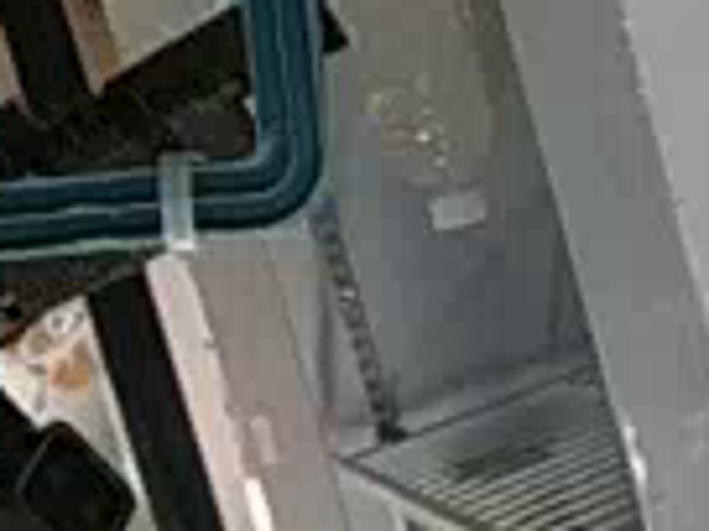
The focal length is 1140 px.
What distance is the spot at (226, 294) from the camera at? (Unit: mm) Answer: 690 mm
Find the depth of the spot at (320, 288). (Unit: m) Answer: 0.701 m
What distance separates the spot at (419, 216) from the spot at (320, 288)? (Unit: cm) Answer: 8.0 cm
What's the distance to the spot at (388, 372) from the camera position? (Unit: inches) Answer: 27.8 in
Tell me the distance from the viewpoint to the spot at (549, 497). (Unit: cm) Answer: 51.3 cm
